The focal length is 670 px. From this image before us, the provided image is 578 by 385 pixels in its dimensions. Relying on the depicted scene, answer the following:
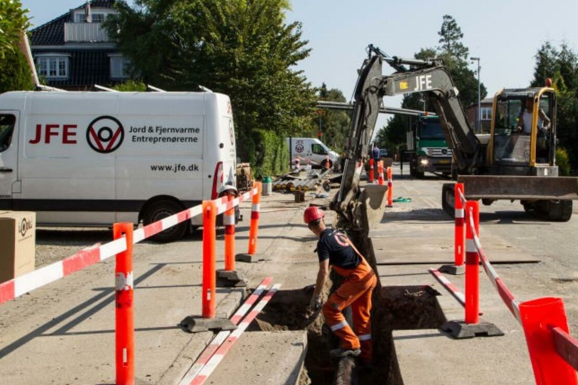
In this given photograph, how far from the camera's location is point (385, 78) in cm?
1411

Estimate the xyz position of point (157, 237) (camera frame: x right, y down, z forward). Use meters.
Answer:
(-2.33, 0.81, 11.92)

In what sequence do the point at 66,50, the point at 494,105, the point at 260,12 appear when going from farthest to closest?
the point at 66,50
the point at 260,12
the point at 494,105

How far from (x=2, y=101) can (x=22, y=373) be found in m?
7.80

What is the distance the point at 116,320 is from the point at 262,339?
194cm

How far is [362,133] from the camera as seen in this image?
13600 millimetres

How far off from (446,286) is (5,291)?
18.7ft

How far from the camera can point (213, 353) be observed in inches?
219

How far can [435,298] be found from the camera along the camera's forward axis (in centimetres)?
753

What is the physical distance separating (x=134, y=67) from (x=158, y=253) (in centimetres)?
2566

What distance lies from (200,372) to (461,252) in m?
4.82

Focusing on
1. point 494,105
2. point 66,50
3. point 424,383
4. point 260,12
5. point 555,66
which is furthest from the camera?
point 555,66

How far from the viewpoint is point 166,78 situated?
2703cm

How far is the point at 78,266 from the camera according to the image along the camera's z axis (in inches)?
152

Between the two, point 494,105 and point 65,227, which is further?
point 494,105

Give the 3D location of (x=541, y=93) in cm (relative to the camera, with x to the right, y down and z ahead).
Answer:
(569, -224, 1515)

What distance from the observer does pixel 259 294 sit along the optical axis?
25.8 ft

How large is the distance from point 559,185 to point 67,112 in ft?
33.3

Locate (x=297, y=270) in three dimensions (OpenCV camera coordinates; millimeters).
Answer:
(111, 1079, 9349)

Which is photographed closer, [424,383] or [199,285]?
[424,383]

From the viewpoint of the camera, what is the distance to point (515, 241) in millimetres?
12052

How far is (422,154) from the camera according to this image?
103ft

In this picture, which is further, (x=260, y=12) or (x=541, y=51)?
(x=541, y=51)
